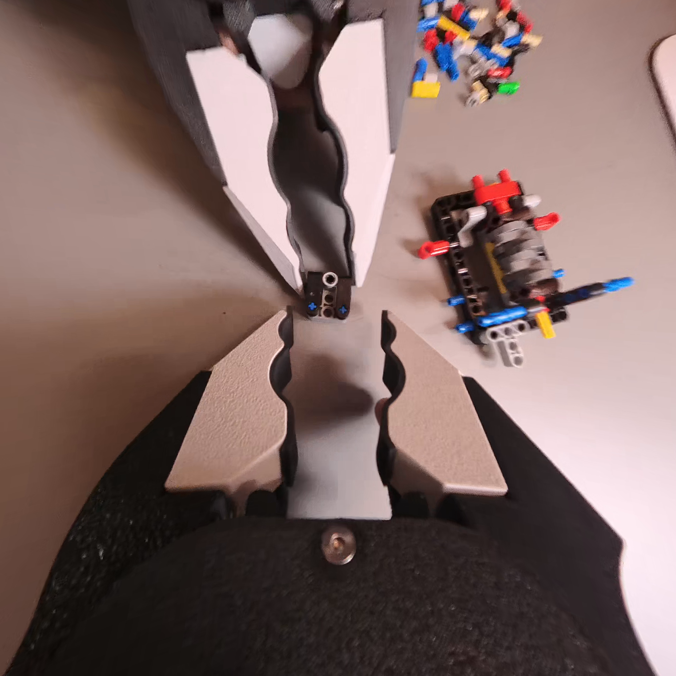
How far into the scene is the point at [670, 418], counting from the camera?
16.7cm
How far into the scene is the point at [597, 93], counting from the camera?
20.1cm
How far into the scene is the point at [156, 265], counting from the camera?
16.6cm
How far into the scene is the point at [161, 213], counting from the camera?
17.1cm
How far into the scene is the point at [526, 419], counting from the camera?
16.3cm
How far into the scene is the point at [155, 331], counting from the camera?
16.0cm
